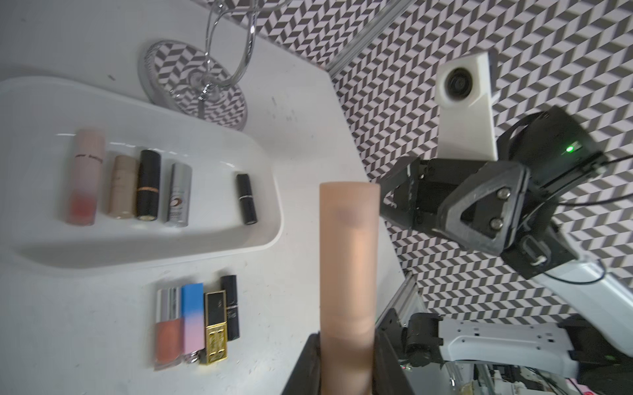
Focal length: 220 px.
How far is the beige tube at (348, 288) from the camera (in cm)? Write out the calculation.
Actual size ≈ 1.9 cm
Opposite edges: (320, 288), (376, 288)
Size in the image = 376 - 320 = 56 px
Depth = focal length · actual size / size in the image = 220 · 1.9 / 56 = 7.5 cm
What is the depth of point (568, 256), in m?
0.245
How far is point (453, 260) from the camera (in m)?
0.707
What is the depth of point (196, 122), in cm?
28.8
